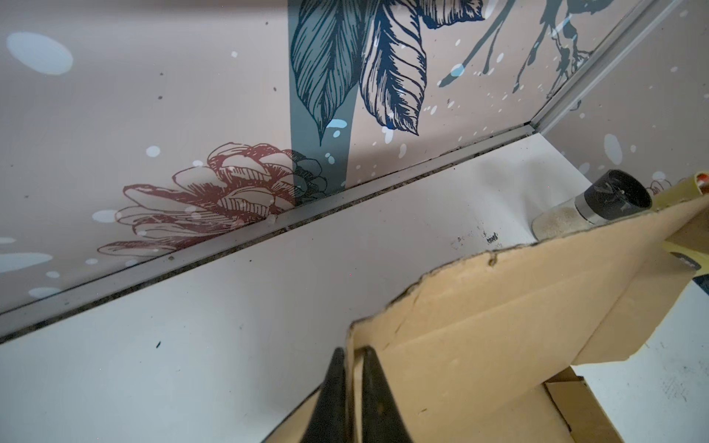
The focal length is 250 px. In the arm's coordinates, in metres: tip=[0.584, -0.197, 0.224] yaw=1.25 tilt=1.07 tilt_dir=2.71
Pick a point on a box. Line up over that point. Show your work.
Box: at (478, 340)
Where the gripper would land: (311, 383)
Error right in the picture ≈ 0.085 m
Error up in the picture ≈ 0.014 m
Picture right, in the arm's axes = (cos(yaw), sin(yaw)) = (cos(1.25), sin(1.25)) = (0.315, 0.949)
Picture up, in the arm's axes = (-sin(yaw), cos(yaw)) = (-0.949, 0.315)
Move = error right × picture right + error up × picture up = 0.085 × (0.315, 0.949) + 0.014 × (-0.949, 0.315) = (0.013, 0.085) m
Target = tip + move = (0.584, -0.197) + (0.013, 0.085) = (0.597, -0.112) m
Distance to move = √(0.013² + 0.085²) = 0.086 m
Already lined up (within 0.02 m)? 0.086 ≥ 0.02, so no
